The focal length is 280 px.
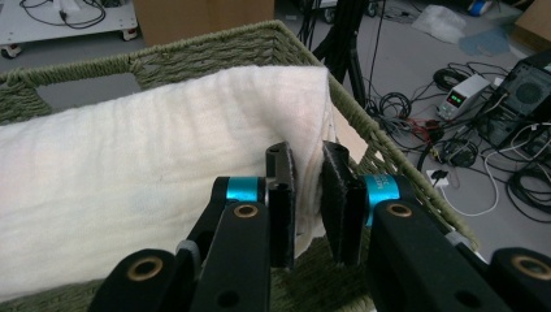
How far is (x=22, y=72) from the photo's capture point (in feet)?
0.721

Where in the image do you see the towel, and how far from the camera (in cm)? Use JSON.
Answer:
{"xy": [148, 170], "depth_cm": 14.4}

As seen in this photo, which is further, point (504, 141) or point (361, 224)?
point (504, 141)

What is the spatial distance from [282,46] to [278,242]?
0.248 m

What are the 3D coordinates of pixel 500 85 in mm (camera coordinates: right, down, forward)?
(916, -286, 1137)

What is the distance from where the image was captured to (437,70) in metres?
1.628

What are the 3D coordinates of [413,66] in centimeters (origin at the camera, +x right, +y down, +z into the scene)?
(81.1, -51.8, 164.4)

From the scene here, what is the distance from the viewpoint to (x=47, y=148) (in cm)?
15.1

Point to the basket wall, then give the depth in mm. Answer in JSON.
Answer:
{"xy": [215, 55], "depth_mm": 284}

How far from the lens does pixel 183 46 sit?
26.0 cm

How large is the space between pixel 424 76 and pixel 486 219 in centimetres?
87.9

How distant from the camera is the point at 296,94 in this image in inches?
4.78

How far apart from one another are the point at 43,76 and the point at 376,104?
138.7 cm

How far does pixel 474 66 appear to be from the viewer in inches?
65.75

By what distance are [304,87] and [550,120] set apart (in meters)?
1.451

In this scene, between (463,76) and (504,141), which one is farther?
(463,76)

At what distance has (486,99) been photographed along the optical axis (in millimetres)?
1317

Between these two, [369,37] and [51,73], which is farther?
[369,37]

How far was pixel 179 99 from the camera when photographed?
0.155 metres
